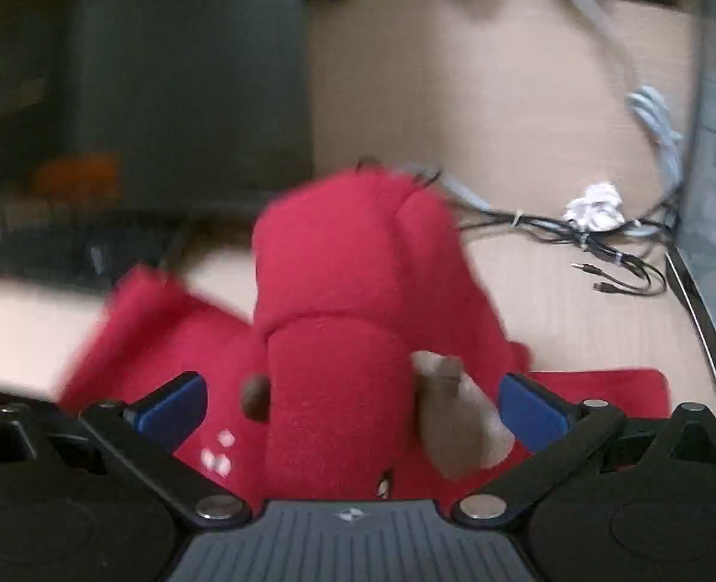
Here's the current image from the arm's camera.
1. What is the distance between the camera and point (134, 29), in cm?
The distance between the lens and point (134, 29) is 34.6 cm.
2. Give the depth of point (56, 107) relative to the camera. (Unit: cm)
In camera coordinates, point (56, 107) has a depth of 42.5 cm.
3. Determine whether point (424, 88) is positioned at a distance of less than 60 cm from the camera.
Yes
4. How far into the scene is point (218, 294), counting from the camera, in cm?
From where the picture was taken, point (218, 294) is about 40.8 cm away.
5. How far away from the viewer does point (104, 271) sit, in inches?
From the lens, point (104, 271) is about 16.2 in away.
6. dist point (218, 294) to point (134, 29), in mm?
Point (134, 29) lies at a distance from point (218, 294) of about 266 mm.
